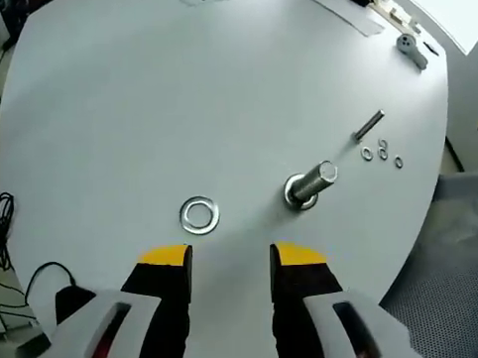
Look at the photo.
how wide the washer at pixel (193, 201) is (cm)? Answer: about 3.7 cm
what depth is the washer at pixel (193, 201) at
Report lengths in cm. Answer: about 19.1 cm
